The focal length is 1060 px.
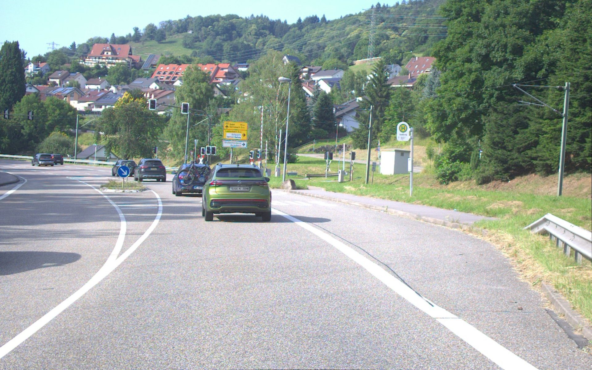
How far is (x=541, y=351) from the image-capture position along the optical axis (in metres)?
8.82

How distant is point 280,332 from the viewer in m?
9.71

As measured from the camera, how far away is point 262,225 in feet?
83.5

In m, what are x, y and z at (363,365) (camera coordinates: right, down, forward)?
(0.54, 1.41, 8.13)

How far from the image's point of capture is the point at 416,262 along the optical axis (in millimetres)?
16597

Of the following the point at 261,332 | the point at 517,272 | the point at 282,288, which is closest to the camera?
the point at 261,332

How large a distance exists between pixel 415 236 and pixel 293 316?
12.6 meters

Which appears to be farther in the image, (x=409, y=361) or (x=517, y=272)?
(x=517, y=272)

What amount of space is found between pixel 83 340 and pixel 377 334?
103 inches

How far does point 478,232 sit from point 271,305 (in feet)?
44.2

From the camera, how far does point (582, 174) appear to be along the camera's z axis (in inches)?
2894

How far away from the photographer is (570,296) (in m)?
12.0

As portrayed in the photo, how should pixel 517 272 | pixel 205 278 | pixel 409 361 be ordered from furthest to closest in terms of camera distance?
pixel 517 272
pixel 205 278
pixel 409 361

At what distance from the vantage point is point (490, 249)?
19.5 m

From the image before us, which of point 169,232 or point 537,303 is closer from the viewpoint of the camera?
point 537,303

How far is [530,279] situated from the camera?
577 inches

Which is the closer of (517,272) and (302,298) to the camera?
(302,298)

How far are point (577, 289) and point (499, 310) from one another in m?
1.33

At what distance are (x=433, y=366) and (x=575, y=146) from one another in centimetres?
5915

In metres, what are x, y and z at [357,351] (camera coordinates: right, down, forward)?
(0.53, 1.39, 8.72)

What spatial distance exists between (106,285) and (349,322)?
411 cm

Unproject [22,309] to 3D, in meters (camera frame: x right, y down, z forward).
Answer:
(-2.85, 1.34, 11.08)

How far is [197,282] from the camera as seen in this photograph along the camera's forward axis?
13.7 metres
